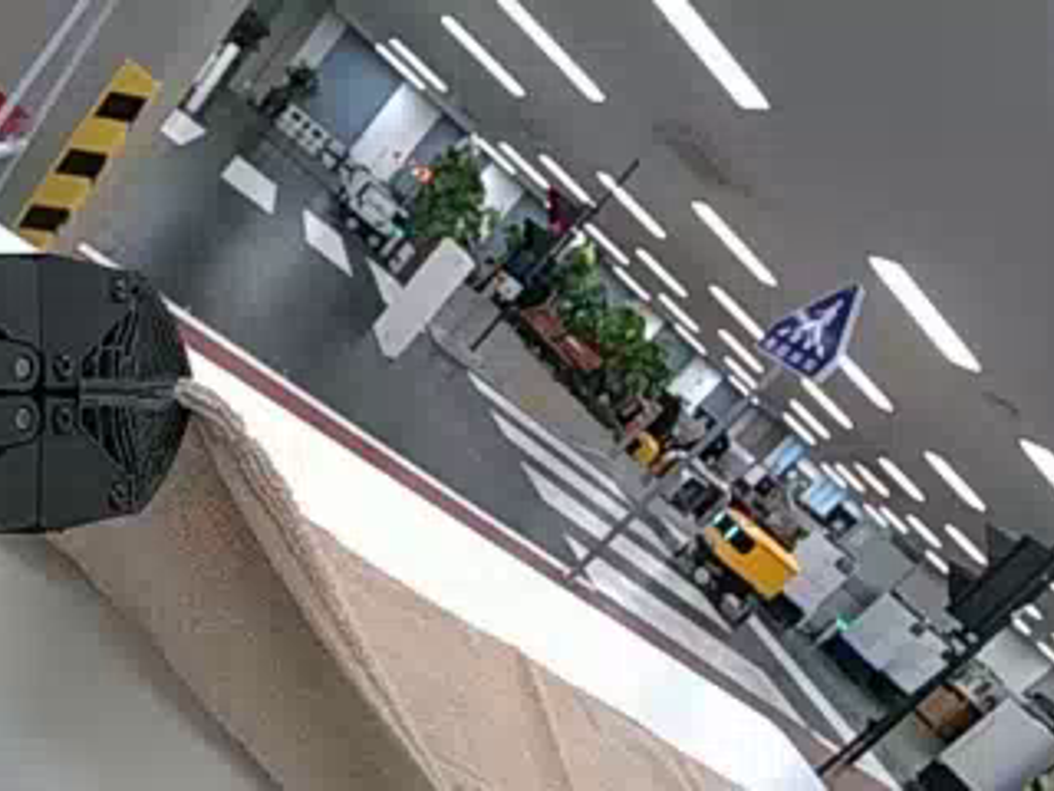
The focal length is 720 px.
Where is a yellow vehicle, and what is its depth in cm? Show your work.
Location: (739, 568)
Edge pixels: (704, 531), (771, 599)
Size in the image = √((771 − 704)² + (599 − 531)²) = 95 px
True size ≈ 75.2 cm
Depth = focal length × true size / size in the image = 720 × 75.2 / 95 = 569.9 cm
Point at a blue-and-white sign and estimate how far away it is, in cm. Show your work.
Location: (805, 341)
Edge pixels: (786, 365), (862, 288)
Size in the image = √((862 − 786)² + (365 − 288)²) = 108 px
True size ≈ 46.7 cm
Depth = focal length × true size / size in the image = 720 × 46.7 / 108 = 311.3 cm
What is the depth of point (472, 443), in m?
4.743
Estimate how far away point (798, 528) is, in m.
6.761
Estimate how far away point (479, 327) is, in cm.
739.1
